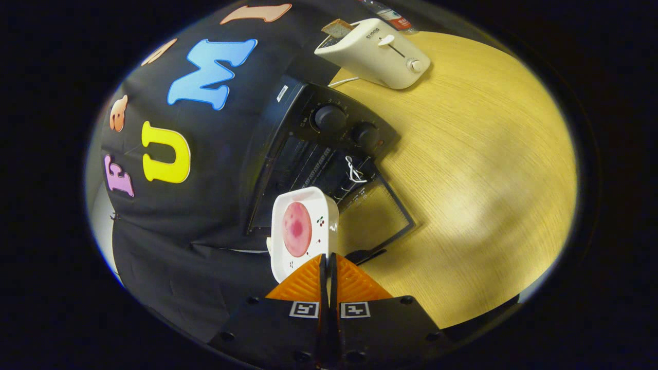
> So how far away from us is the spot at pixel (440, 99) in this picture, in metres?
About 0.186 m.
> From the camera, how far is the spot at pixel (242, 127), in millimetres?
About 491 mm.
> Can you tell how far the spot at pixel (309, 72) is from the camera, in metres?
About 0.453 m.
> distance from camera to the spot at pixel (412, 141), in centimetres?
About 22.6 cm.
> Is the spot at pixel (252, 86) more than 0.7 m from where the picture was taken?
No.
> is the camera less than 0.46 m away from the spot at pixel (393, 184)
Yes.
